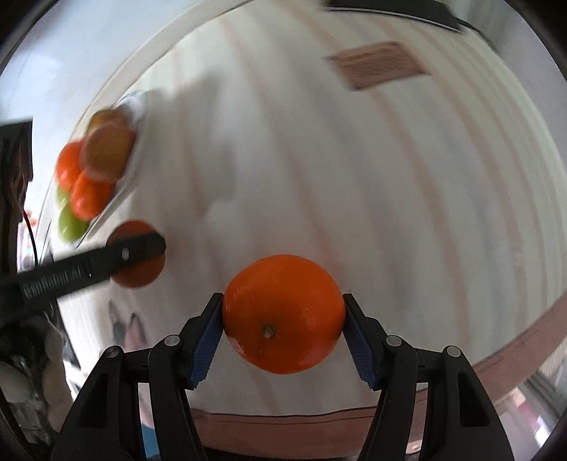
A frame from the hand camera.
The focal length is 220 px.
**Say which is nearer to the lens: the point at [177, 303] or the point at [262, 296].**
The point at [262, 296]

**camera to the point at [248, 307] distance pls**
0.089 m

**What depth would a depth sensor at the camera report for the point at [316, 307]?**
0.087 m

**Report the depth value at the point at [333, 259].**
0.134 m

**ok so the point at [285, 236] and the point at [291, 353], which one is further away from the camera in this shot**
The point at [285, 236]

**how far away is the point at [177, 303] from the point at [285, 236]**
0.116 m

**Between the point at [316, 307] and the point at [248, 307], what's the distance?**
0.028 m

